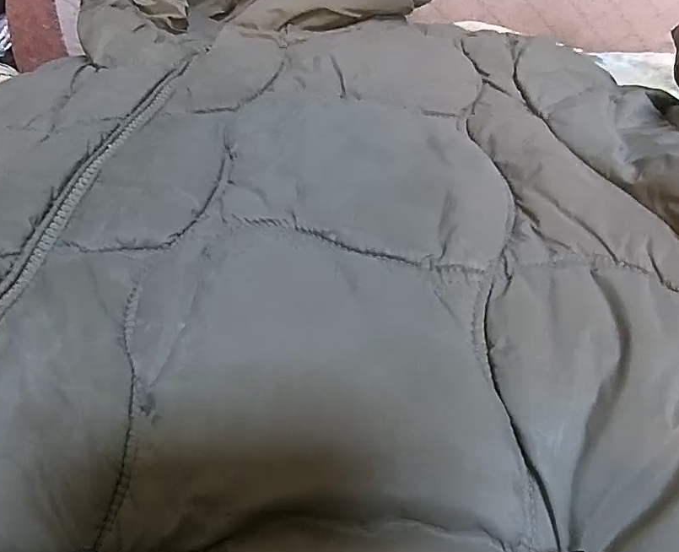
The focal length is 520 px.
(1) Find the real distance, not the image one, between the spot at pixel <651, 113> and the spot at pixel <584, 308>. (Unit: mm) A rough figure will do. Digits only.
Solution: 142
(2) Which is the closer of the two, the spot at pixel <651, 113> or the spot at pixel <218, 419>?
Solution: spot at pixel <218, 419>
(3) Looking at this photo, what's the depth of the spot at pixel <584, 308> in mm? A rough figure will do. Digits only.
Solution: 124
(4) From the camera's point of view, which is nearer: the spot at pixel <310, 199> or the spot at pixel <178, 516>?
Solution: spot at pixel <178, 516>
